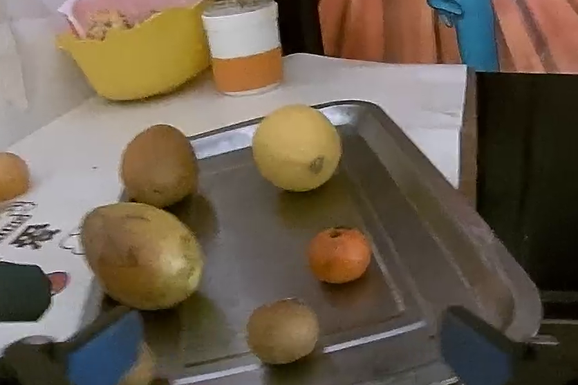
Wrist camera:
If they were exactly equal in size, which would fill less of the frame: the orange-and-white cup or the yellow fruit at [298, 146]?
the orange-and-white cup
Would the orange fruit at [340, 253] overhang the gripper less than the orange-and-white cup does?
yes
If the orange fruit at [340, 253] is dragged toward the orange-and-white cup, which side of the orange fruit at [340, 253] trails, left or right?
right
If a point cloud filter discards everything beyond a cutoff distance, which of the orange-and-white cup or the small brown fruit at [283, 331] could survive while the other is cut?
the small brown fruit
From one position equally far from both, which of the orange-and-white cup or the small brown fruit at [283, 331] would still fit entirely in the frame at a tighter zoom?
the small brown fruit
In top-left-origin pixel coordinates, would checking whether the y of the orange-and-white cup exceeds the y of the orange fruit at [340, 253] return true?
no
